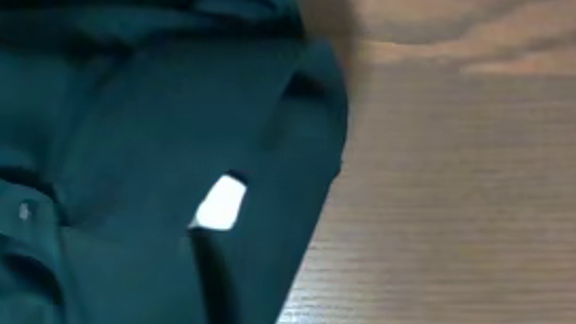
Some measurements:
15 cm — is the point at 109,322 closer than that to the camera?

no

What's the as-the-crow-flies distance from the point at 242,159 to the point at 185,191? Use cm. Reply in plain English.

Going straight from the point at 242,159 to the point at 185,191 covers 3.0 cm.

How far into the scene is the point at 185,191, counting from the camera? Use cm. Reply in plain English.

Relative to the camera, the point at 185,191 sits at a depth of 31.4 cm.

